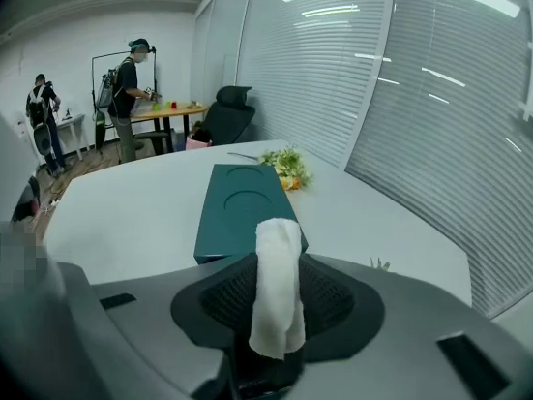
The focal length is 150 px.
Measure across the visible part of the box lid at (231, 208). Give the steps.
True size ≈ 15.4 cm
Opposite edges: (201, 215), (286, 196)
Apparent size = √((286 - 201)² + (215 - 196)²) = 87 px
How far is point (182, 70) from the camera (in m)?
2.256
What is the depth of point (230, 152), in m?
0.590
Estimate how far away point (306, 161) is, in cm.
63.9
